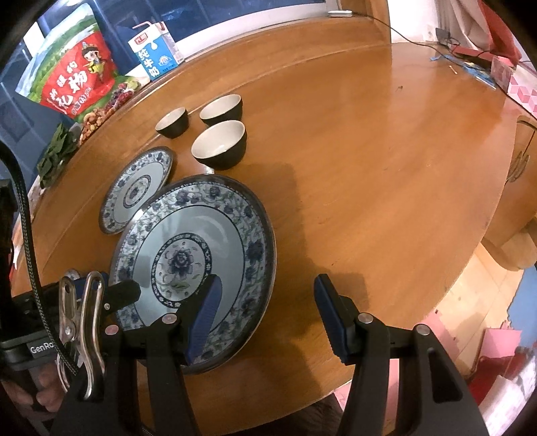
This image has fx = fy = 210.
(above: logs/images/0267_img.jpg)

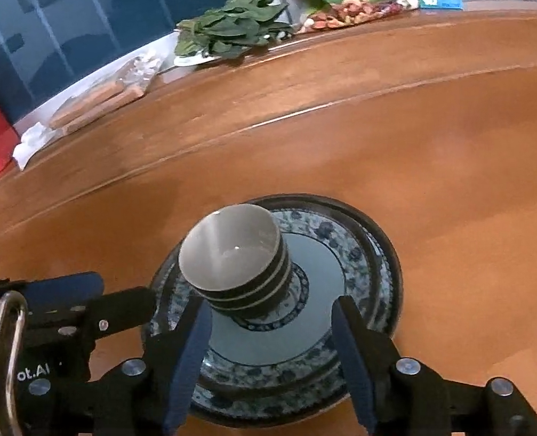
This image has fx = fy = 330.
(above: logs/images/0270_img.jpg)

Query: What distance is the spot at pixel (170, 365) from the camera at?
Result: roughly 7.9 centimetres
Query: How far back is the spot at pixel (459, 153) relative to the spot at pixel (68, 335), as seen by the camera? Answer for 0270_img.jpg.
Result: roughly 18.4 centimetres
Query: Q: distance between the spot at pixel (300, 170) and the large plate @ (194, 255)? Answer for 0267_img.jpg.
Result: roughly 11.8 centimetres
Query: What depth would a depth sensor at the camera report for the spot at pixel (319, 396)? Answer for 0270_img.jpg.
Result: roughly 14.7 centimetres
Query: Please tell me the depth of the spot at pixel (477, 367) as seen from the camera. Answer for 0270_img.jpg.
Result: roughly 14.8 centimetres
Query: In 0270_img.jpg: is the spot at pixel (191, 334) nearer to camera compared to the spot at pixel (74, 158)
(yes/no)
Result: yes
